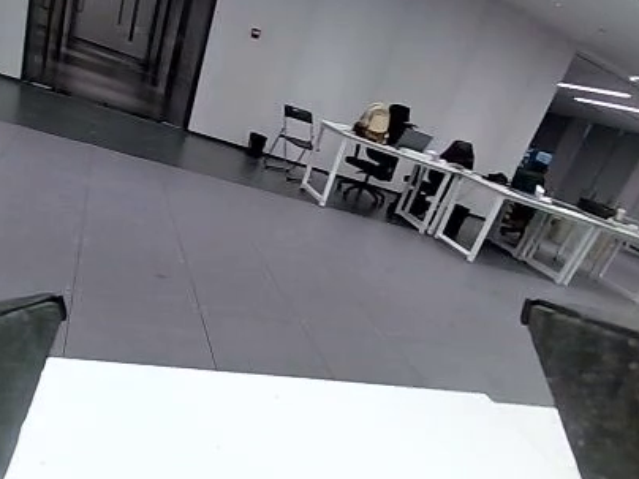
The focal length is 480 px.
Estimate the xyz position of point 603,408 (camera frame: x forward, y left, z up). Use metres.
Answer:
(0.074, -0.043, -0.026)

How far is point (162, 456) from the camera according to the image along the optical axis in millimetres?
304

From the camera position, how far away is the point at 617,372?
7.2cm

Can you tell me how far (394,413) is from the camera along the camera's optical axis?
0.452 m

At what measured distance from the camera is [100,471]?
27.4 centimetres

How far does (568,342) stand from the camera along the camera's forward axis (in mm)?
83

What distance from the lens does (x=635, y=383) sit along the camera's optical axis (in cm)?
6.8

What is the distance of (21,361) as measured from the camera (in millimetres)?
80

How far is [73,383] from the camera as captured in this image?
33.4 centimetres

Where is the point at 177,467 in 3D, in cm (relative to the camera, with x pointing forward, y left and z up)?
(30.0, 9.3, -14.9)

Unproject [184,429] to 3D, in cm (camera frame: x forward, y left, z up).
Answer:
(33.2, 9.8, -13.7)

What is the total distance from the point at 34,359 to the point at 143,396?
0.291 m

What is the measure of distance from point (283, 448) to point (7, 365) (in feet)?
1.017

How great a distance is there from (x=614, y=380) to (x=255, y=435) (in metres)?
0.323

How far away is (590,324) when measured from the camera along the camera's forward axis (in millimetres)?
78
